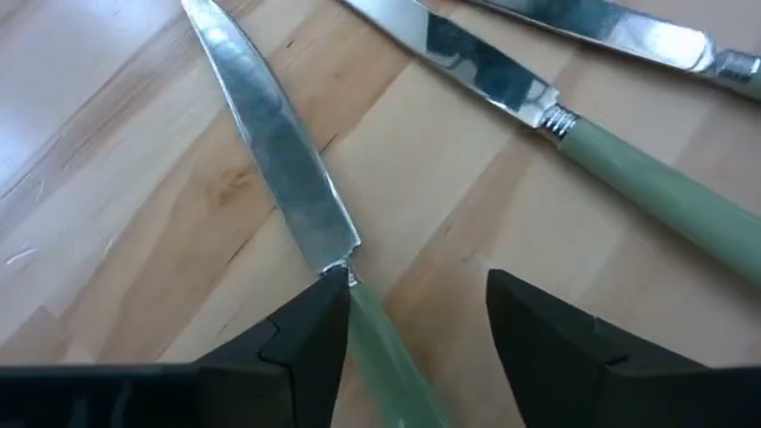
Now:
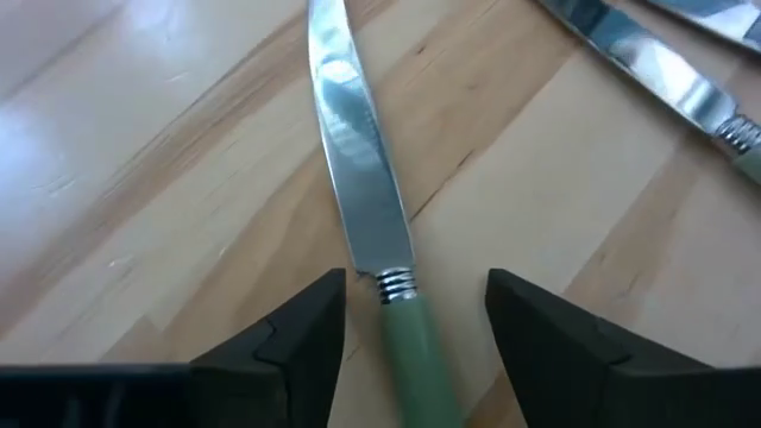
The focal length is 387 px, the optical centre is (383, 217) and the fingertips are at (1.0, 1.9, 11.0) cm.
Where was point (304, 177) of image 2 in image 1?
[184, 171]
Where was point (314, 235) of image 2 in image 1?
[192, 226]
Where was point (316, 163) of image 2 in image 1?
[194, 157]
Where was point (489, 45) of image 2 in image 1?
[347, 42]
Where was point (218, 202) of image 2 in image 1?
[106, 199]
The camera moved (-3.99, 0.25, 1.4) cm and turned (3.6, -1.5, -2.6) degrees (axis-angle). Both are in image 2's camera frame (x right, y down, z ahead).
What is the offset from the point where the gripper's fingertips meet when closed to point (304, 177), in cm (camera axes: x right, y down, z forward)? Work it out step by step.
Same point in image 1: (184, 171)
Lens distortion: small
Corrected for the turn = (184, 171) rotated by (-3.6, 1.5, 2.6) degrees = (199, 187)
Disparity in x = 199 − 304 = -105 px
Pixels from centre = 199 − 383 = -184 px
Depth = (focal length × move right − pixels from centre × move ahead) / disparity = (387 × (-3.99) − (-184) × 1.4) / (-105) = (-1544.13 − (-257.6)) / (-105) = -1286.53 / (-105) = 12.3 cm
Right of the camera = (x − centre x) × depth / focal length = (304 − 383) × 12.3 / 387 = -2.5 cm
Down from the camera = (y − centre y) × depth / focal length = (177 − 217) × 12.3 / 387 = -1.3 cm
From the fingertips = (right, down, depth) − fingertips = (-2.5, -1.3, 12.3) − (1.0, 1.9, 11.0) = (-3.5, -3.2, 1.3) cm
Between the fingers? no
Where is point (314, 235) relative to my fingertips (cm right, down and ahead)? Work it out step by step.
Same point in image 1: (192, 226)
Lens distortion: small
Corrected for the turn = (192, 226) rotated by (-3.6, 1.5, 2.6) degrees = (203, 242)
Disparity in x = 203 − 314 = -111 px
Pixels from centre = 203 − 383 = -180 px
Depth = (focal length × move right − pixels from centre × move ahead) / disparity = (387 × (-3.99) − (-180) × 1.4) / (-111) = (-1544.13 − (-252)) / (-111) = -1292.13 / (-111) = 11.6 cm
Right of the camera = (x − centre x) × depth / focal length = (314 − 383) × 11.6 / 387 = -2.1 cm
Down from the camera = (y − centre y) × depth / focal length = (235 − 217) × 11.6 / 387 = 0.5 cm
From the fingertips = (right, down, depth) − fingertips = (-2.1, 0.5, 11.6) − (1.0, 1.9, 11.0) = (-3.1, -1.4, 0.6) cm
Between the fingers? maybe
